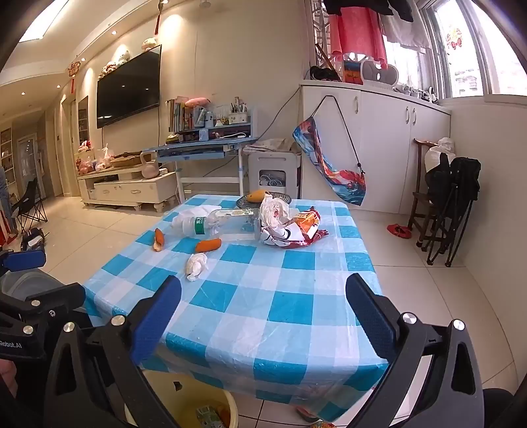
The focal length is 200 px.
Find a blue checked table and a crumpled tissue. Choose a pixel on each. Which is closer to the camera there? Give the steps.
Blue checked table: at (296, 315), depth ≈ 23.7 cm
Crumpled tissue: at (197, 265), depth ≈ 32.1 cm
Comparison: 23.7 < 32.1
Closer to the camera: blue checked table
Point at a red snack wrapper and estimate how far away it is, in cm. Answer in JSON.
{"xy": [296, 230], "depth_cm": 37.4}
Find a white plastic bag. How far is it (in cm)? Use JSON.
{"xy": [273, 210], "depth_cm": 43.8}
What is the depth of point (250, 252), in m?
0.380
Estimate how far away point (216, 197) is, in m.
0.659
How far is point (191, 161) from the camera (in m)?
1.778
